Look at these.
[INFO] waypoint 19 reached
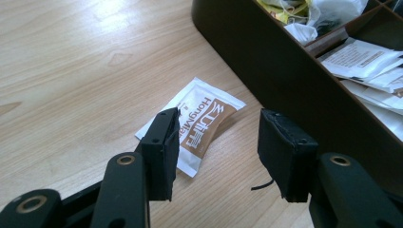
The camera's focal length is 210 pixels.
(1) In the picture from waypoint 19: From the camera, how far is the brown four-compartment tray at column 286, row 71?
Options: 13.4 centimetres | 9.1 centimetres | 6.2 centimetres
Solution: 13.4 centimetres
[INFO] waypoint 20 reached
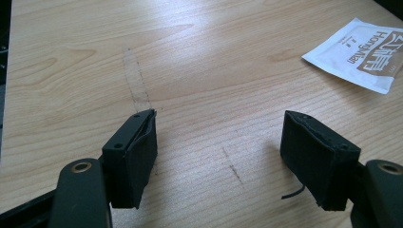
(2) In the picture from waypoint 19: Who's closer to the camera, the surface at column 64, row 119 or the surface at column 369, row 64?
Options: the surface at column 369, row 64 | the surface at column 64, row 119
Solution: the surface at column 64, row 119
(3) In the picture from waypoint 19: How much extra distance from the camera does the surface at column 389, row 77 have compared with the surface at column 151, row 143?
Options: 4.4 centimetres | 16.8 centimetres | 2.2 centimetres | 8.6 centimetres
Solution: 8.6 centimetres
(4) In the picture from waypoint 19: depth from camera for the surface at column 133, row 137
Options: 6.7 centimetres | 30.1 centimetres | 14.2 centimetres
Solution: 14.2 centimetres
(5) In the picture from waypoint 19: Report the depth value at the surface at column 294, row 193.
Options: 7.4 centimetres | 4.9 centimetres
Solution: 7.4 centimetres
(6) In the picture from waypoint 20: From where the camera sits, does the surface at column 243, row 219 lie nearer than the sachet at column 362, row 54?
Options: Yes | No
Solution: Yes
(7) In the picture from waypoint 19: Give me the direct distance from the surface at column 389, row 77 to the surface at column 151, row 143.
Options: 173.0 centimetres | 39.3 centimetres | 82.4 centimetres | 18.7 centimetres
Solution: 18.7 centimetres
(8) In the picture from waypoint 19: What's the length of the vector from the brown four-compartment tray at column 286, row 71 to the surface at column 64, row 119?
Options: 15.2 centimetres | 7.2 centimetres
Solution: 15.2 centimetres
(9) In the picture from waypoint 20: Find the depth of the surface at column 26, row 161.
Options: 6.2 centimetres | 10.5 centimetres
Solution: 10.5 centimetres
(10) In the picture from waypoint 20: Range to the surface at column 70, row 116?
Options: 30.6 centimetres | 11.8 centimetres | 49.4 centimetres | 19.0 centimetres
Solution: 11.8 centimetres
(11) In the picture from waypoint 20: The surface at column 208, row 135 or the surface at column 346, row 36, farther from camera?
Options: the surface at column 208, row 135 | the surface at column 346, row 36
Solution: the surface at column 346, row 36
